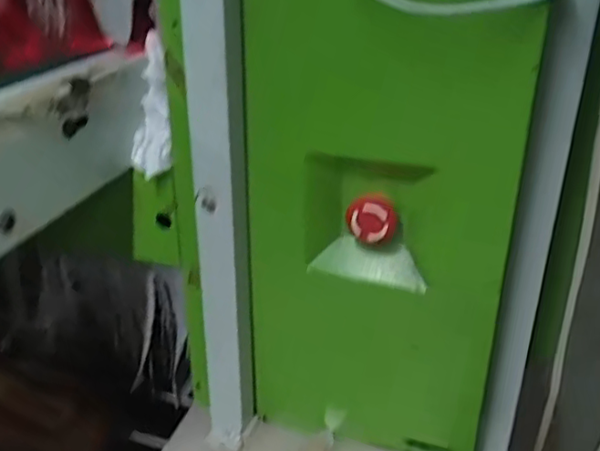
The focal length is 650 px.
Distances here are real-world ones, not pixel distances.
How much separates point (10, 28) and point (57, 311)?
0.900ft

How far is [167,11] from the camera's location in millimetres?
462

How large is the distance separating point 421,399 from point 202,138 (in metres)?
0.281

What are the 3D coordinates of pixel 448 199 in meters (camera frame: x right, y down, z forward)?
(0.113, -0.020, 0.494)

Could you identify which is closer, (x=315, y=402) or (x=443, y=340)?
(x=443, y=340)

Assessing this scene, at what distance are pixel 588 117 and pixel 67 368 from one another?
53.6 centimetres

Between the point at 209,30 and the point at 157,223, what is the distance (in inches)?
7.14

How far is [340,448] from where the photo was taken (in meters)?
0.546

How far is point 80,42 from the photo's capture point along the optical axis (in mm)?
523

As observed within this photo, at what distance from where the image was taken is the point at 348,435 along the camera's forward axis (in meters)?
0.574

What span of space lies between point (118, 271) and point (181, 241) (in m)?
0.097

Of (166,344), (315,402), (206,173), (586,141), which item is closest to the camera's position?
(206,173)

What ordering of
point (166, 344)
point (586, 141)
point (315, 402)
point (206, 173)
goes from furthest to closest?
point (166, 344)
point (315, 402)
point (586, 141)
point (206, 173)

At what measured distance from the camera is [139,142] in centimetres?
51.8

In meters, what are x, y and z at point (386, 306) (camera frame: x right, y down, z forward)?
(0.068, 0.064, 0.513)

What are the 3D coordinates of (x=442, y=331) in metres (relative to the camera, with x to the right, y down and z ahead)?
(0.112, 0.084, 0.511)

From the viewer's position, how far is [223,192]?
0.470m

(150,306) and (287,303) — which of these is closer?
(287,303)

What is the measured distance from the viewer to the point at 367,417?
0.563 m

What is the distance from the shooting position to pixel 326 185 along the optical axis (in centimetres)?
49.9

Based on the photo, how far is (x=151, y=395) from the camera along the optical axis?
0.660 m

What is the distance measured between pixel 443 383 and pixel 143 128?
0.320 metres

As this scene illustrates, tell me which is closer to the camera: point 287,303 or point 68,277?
point 287,303
